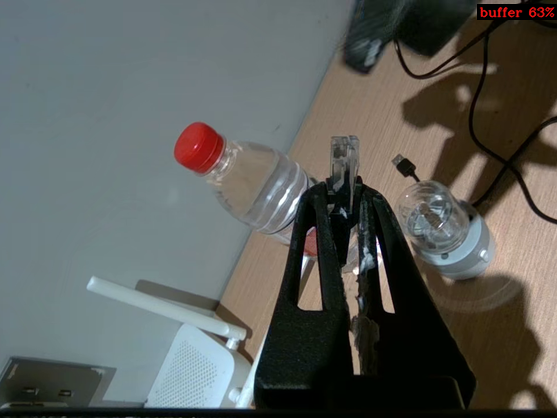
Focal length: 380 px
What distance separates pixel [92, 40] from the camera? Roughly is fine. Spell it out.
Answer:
three hundred seventy-two millimetres
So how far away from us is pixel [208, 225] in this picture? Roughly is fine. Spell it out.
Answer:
four hundred eighty-four millimetres
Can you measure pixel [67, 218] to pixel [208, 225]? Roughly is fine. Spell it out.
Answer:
one hundred fifty-five millimetres
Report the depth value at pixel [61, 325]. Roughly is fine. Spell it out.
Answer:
three hundred eighty-nine millimetres
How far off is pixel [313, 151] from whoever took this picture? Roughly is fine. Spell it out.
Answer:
five hundred thirty-four millimetres
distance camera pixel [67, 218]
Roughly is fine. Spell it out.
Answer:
three hundred seventy-nine millimetres
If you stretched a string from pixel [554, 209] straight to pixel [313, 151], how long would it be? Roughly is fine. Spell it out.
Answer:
three hundred thirteen millimetres
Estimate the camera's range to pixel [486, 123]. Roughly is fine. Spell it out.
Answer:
three hundred sixty millimetres
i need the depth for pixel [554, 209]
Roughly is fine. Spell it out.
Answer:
two hundred eighty-six millimetres
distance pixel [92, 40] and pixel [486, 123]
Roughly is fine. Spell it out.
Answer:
three hundred eighty-nine millimetres
